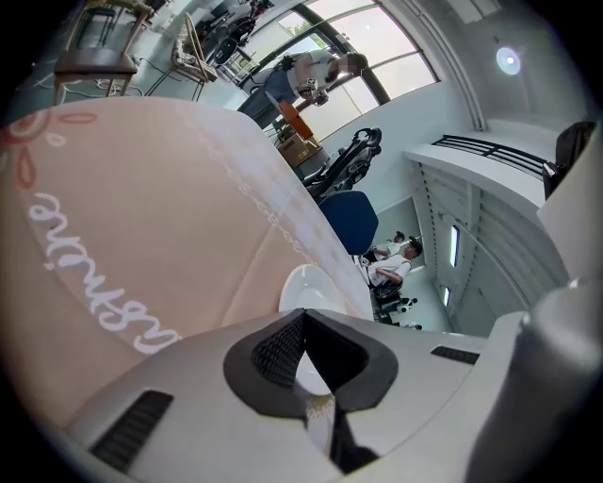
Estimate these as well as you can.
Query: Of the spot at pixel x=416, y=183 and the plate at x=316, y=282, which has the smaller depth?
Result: the plate at x=316, y=282
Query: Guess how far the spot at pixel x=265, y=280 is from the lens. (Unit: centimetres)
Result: about 13.2 cm
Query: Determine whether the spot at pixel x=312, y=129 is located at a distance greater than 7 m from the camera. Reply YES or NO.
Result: NO
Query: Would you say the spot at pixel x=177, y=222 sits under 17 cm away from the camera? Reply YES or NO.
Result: YES
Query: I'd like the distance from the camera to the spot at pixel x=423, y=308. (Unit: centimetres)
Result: about 375.1 cm
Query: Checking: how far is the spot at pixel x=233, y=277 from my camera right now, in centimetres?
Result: about 10.9 cm
